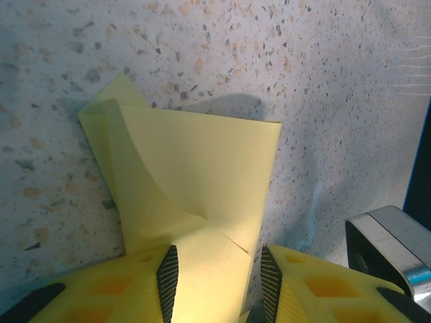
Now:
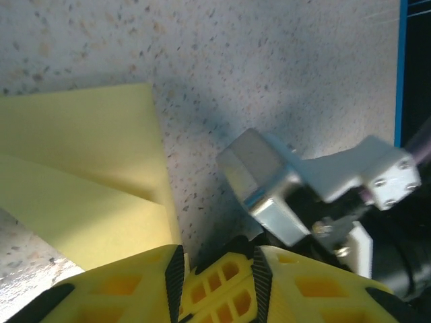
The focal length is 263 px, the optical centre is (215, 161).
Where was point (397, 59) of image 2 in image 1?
[420, 132]
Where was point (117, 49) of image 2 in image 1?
[253, 80]
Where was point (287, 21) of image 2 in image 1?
[368, 81]
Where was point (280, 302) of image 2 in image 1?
on the gripper
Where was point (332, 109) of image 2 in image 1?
[374, 171]
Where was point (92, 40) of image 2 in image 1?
[237, 66]
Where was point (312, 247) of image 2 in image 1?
moved
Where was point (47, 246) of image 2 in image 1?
hidden
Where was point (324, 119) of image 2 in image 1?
[367, 180]
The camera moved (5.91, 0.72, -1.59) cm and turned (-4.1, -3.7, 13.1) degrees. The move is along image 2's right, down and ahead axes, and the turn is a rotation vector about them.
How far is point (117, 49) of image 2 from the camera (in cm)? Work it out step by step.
In image 1: (253, 80)
Lens distortion: small
Corrected for the turn = (253, 80) rotated by (4.1, 3.7, -13.1) degrees = (249, 49)
Parallax in x = 249 - 117 = 132 px
Pixels from centre = 249 - 215 = 34 px
Depth = (focal length * move right - pixels from centre * move ahead) / parallax = (263 * 5.91 - 34 * (-1.59)) / 132 = (1554.33 - (-54.06)) / 132 = 1608.39 / 132 = 12.2 cm
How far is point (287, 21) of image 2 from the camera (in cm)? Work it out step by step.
In image 1: (368, 81)
Lens distortion: small
Corrected for the turn = (368, 81) rotated by (4.1, 3.7, -13.1) degrees = (370, 19)
Parallax in x = 370 - 287 = 83 px
Pixels from centre = 370 - 215 = 155 px
Depth = (focal length * move right - pixels from centre * move ahead) / parallax = (263 * 5.91 - 155 * (-1.59)) / 83 = (1554.33 - (-246.45)) / 83 = 1800.78 / 83 = 21.7 cm
